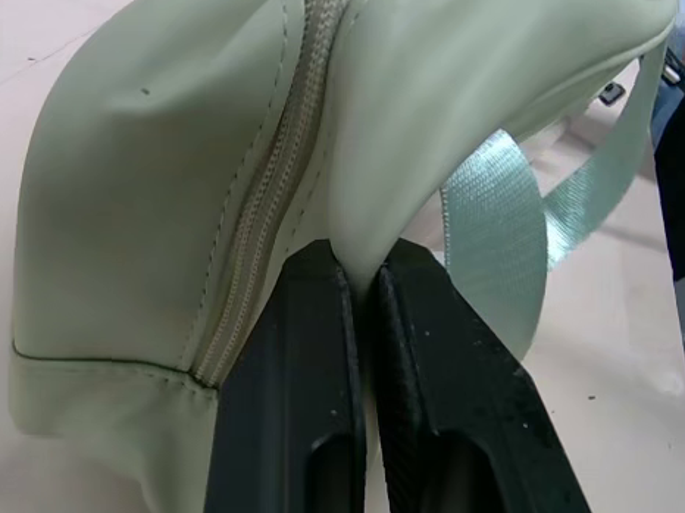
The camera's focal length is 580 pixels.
Compare the spot at pixel (138, 416) with the spot at pixel (277, 112): which one is closer to the camera?
=> The spot at pixel (277, 112).
Compare the spot at pixel (434, 337) with the zipper at (271, 194): which one is closer to the camera?
=> The spot at pixel (434, 337).
Compare the spot at pixel (144, 407) with the spot at pixel (515, 153): which one is closer to the camera?
=> The spot at pixel (515, 153).
